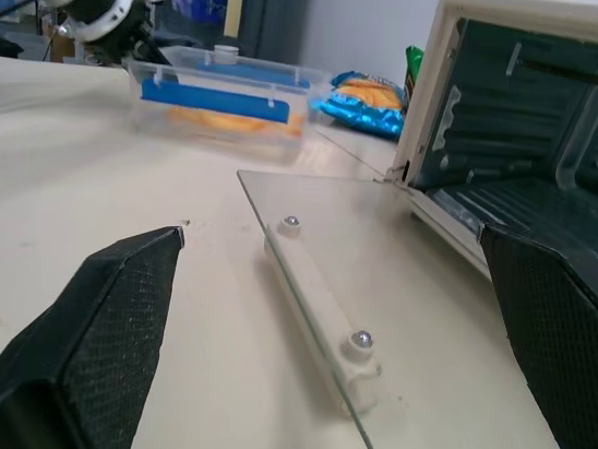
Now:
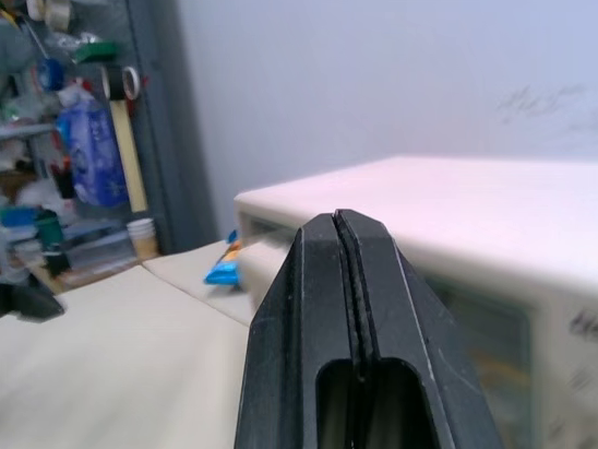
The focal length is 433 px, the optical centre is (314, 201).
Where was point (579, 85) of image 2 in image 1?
out of view
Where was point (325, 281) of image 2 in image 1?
on the gripper
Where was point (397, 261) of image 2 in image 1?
on the gripper
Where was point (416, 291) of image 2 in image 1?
on the gripper
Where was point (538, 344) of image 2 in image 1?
out of view
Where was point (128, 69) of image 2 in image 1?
out of view
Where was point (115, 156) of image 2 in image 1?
out of view
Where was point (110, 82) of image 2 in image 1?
out of view
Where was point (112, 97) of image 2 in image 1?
out of view
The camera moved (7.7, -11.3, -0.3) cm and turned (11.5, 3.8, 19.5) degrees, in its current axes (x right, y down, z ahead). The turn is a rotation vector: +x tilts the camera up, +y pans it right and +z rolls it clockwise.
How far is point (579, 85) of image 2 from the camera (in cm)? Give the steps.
Match in image 1: out of view, so can't triangulate
Depth by eye ≈ 44.4 cm
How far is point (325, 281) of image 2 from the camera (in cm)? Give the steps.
Match in image 1: it moves with the camera, so can't triangulate
Depth by eye ≈ 7.0 cm
